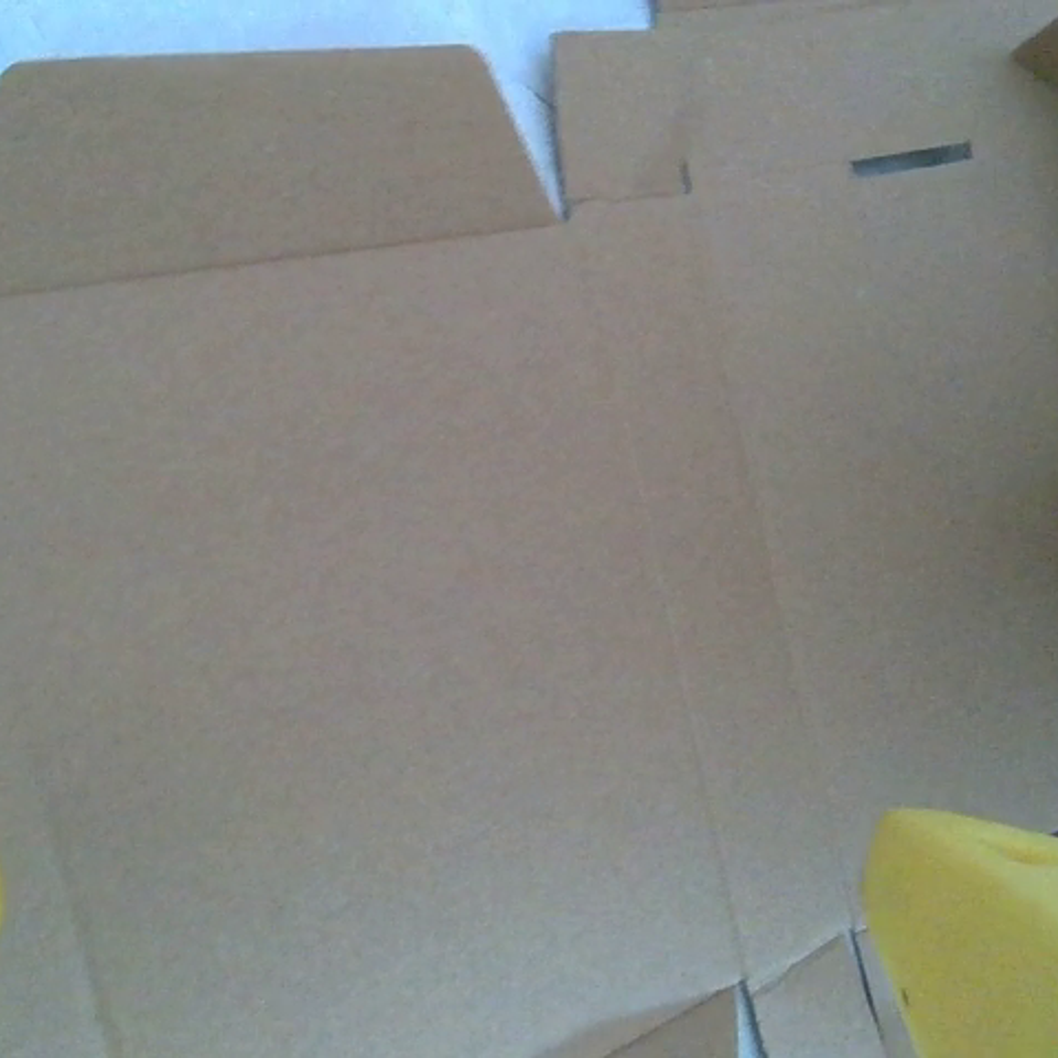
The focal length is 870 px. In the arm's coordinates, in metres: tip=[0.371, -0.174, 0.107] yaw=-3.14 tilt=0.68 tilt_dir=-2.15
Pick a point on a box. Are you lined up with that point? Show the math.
Box: pixel (430, 605)
Spot straight below the gripper: (249, 750)
Offset right in the image ≈ 0.038 m
Offset up in the image ≈ 0.029 m
Image right, in the arm's axes = (cos(yaw), sin(yaw)) = (cos(-3.14), sin(-3.14)) = (-1.000, -0.002)
Image up, in the arm's axes = (-sin(yaw), cos(yaw)) = (0.002, -1.000)
Move = offset right · image right + offset up · image up = 0.038 · (-1.000, -0.002) + 0.029 · (0.002, -1.000) = (-0.038, -0.029) m
Target = tip + move = (0.371, -0.174) + (-0.038, -0.029) = (0.333, -0.203) m
Distance to move = √((-0.038)² + (-0.029)²) = 0.048 m
Lined up (within 0.02 m)? 0.048 ≥ 0.02, so no
